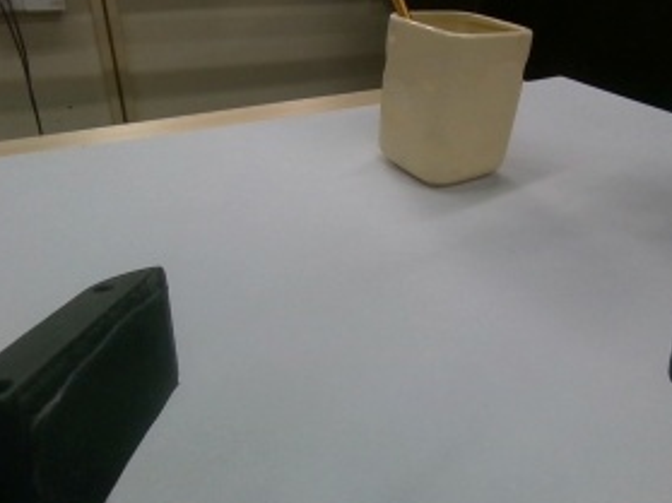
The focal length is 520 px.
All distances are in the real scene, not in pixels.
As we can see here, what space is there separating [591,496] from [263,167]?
0.307 metres

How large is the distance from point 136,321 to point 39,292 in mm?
228

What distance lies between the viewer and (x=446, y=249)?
320 millimetres

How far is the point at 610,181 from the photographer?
0.415 metres

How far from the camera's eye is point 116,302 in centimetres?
7.5

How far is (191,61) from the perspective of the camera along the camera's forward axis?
1.532 metres

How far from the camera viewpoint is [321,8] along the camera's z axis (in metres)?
1.677

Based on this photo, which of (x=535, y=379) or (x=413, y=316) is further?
(x=413, y=316)

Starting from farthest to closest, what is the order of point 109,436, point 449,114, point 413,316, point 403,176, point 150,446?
point 403,176, point 449,114, point 413,316, point 150,446, point 109,436

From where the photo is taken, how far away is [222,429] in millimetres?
205

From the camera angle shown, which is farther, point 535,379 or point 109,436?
point 535,379

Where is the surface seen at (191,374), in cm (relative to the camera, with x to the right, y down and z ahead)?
(-6.1, 5.3, 22.8)

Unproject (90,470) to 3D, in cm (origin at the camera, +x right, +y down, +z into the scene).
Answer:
(-3.1, 2.8, 6.8)

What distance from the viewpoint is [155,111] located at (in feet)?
5.068

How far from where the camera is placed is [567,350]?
0.810ft

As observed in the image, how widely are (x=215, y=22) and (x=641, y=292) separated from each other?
4.909 feet

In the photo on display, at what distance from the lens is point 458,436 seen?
205 millimetres

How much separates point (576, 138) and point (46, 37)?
50.83 inches

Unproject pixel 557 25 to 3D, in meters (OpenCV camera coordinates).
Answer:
(0.527, -0.538, 1.201)

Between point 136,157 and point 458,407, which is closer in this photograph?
point 458,407

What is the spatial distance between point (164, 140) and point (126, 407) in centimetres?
39.4

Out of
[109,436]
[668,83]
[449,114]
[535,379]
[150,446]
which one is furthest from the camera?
[668,83]

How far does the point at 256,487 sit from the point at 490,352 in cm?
12.2
